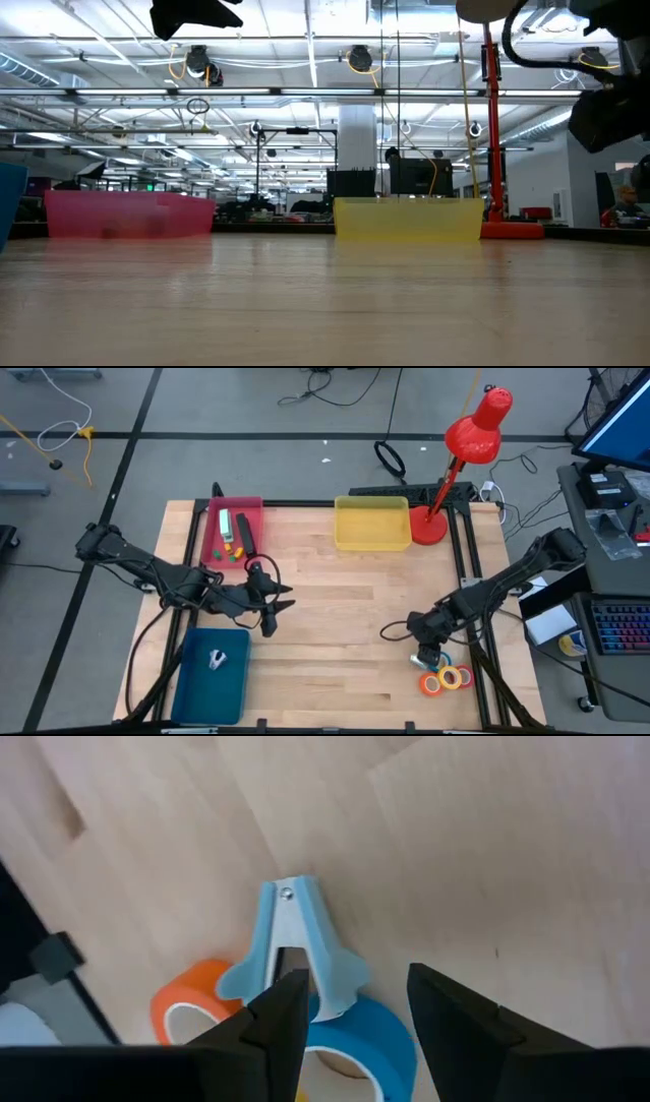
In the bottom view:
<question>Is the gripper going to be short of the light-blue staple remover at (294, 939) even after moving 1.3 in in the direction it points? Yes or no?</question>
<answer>No</answer>
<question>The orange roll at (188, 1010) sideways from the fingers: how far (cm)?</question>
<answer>8.0 cm left</answer>
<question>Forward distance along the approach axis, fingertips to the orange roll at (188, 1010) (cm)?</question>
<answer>4.3 cm</answer>
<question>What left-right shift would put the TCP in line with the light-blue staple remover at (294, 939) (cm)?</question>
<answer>2.2 cm left</answer>
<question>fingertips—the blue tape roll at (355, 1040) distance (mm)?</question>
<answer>30 mm</answer>
